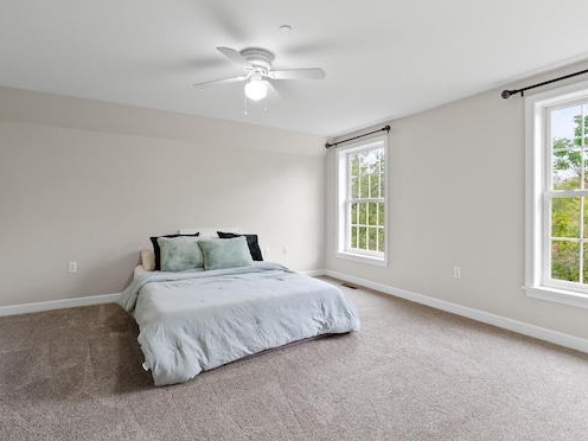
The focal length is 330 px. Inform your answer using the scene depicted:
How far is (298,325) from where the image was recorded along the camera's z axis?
9.11 feet

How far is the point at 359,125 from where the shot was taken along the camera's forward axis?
465 cm

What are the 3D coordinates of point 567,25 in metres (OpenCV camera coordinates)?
(1.79, -1.28, 2.17)

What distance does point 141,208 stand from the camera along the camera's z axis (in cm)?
417

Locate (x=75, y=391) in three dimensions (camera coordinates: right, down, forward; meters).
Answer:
(-1.35, 1.05, 2.06)

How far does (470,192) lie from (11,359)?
4.29 m

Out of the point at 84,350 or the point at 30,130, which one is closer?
the point at 84,350

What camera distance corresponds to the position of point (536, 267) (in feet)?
9.94

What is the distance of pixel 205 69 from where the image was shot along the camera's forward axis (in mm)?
2809

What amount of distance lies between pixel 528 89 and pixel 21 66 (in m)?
4.39

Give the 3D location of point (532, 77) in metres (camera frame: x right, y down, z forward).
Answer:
(2.13, -1.28, 2.97)

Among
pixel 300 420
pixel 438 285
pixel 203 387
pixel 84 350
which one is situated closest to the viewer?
pixel 300 420

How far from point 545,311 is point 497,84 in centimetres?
211

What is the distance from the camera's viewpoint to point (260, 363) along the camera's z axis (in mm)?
2494

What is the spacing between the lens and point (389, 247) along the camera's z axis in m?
4.45

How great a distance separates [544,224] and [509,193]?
39 cm

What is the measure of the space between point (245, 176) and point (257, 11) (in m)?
3.01

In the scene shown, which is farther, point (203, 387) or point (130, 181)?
point (130, 181)

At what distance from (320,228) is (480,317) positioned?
9.09 feet

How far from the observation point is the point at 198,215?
14.9 feet

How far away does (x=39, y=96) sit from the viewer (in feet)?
10.8

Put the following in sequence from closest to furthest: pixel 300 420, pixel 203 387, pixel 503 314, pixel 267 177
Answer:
1. pixel 300 420
2. pixel 203 387
3. pixel 503 314
4. pixel 267 177

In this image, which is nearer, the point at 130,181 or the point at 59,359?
the point at 59,359
